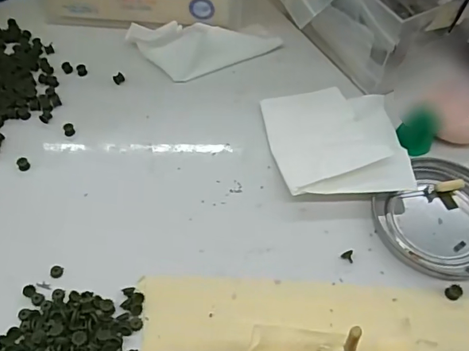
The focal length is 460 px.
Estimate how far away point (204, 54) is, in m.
0.354
